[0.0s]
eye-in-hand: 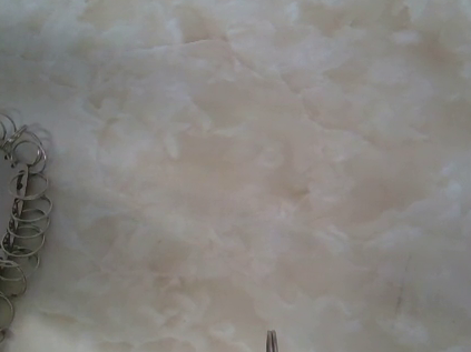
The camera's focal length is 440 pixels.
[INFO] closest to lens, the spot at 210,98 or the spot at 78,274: spot at 78,274
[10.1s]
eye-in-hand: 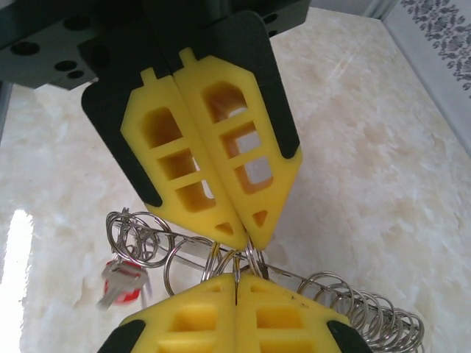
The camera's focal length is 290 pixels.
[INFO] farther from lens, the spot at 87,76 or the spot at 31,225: spot at 31,225
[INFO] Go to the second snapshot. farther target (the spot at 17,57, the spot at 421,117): spot at 421,117
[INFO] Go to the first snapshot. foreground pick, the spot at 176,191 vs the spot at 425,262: spot at 425,262
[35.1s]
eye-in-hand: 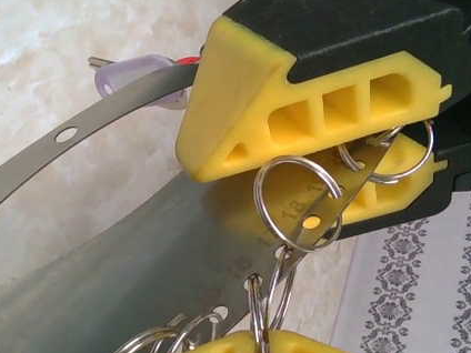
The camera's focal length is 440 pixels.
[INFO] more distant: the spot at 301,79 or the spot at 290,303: spot at 290,303
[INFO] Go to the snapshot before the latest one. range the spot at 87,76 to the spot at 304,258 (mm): 293
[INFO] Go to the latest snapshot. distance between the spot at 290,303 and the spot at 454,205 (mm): 384
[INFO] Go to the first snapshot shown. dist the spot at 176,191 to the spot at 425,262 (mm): 148
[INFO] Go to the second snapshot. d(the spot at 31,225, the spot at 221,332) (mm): 283
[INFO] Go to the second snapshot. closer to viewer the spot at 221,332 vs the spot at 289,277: spot at 221,332
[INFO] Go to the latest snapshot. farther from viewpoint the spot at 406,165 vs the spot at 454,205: spot at 454,205
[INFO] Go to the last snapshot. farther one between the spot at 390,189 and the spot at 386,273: spot at 386,273
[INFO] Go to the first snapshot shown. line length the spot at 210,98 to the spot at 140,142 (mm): 54
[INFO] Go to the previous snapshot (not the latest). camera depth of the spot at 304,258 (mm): 331
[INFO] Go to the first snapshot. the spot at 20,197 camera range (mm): 287
